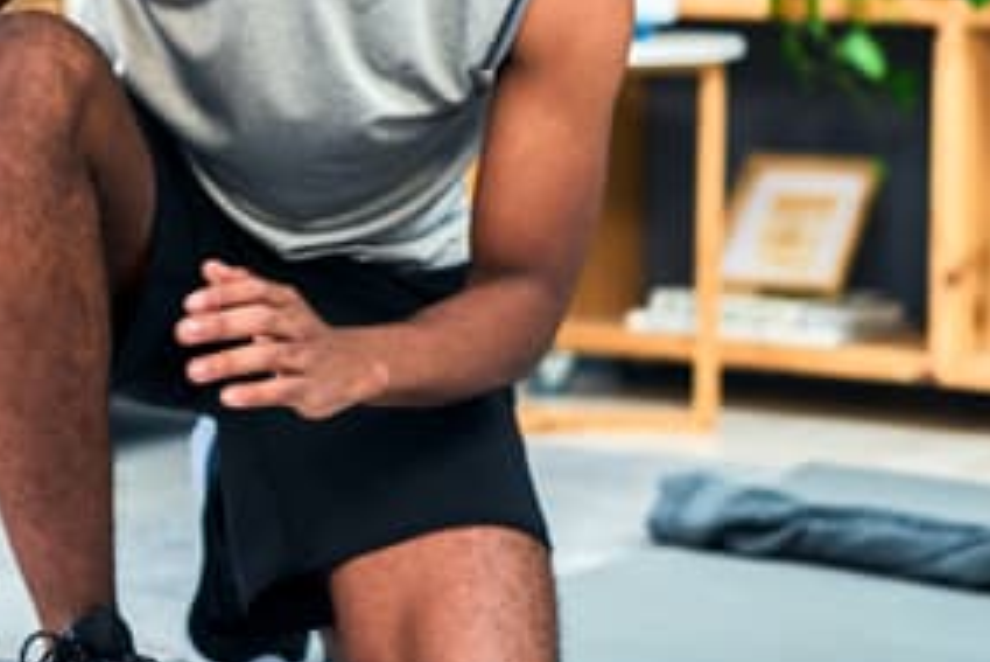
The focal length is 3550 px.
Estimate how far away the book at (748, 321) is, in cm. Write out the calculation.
Edges: (627, 314), (907, 321)
Real size ≈ 35.4 cm
Size in pixels = √((907 - 627)² + (321 - 314)²) = 280 px
Distance from the camera = focal length × real size / size in pixels = 3550 × 35.4 / 280 = 448.8 cm
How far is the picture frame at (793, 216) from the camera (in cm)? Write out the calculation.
Edges: (726, 225), (866, 224)
Real size ≈ 18.2 cm
Size in pixels = √((866 - 726)² + (225 - 224)²) = 140 px
Distance from the camera = focal length × real size / size in pixels = 3550 × 18.2 / 140 = 461.5 cm
